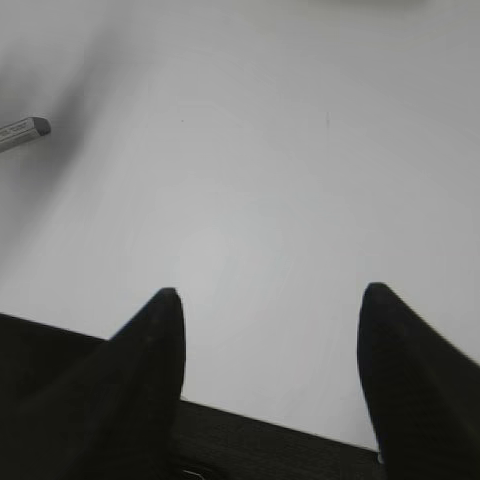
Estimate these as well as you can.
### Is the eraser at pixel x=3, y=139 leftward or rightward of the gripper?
left

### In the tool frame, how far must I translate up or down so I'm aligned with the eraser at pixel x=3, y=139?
3.2 centimeters down

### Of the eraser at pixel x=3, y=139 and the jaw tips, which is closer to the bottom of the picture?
the jaw tips

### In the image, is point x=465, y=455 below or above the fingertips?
below

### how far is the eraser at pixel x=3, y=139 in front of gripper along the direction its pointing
30.0 centimeters

